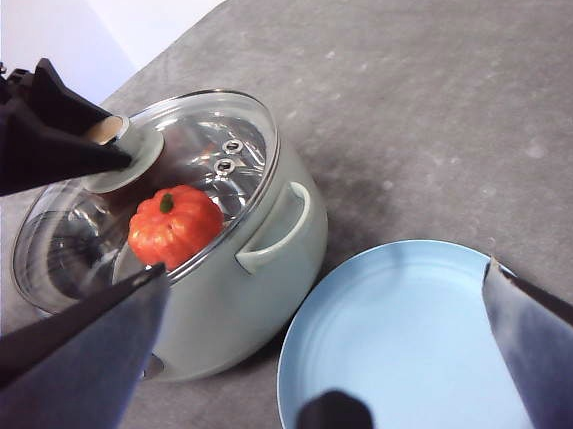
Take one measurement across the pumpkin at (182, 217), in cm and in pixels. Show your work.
Real size: about 7.8 cm
Endpoints: (135, 253), (209, 197)
Size in the image = sqrt((209 - 135)^2 + (253 - 197)^2) = 93 px
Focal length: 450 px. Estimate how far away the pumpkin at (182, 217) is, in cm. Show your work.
Depth = focal length * real size / size in the image = 450 * 7.8 / 93 = 37.7 cm
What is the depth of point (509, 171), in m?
0.430
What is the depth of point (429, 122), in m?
0.515
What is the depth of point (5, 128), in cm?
28.0
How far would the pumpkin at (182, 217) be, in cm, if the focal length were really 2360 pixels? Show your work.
Depth = focal length * real size / size in the image = 2360 * 7.8 / 93 = 197.9 cm
